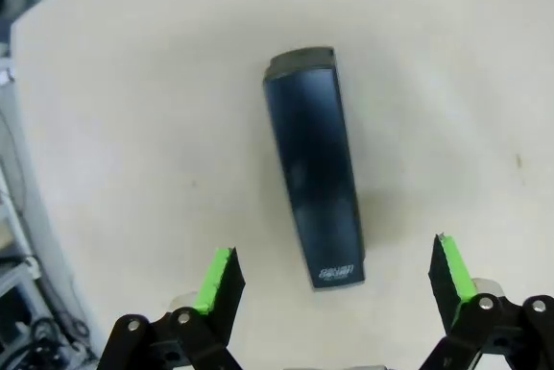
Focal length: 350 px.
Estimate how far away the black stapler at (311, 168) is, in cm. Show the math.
Actual span ≈ 2.7 cm
Edge pixels: (283, 173), (350, 163)
Apparent span = sqrt((350 - 283)^2 + (173 - 163)^2) = 68 px
Distance from the camera = focal length * actual span / apparent span = 350 * 2.7 / 68 = 13.9 cm
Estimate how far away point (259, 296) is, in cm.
20.8
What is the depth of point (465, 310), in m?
0.086
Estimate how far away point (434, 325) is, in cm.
20.9
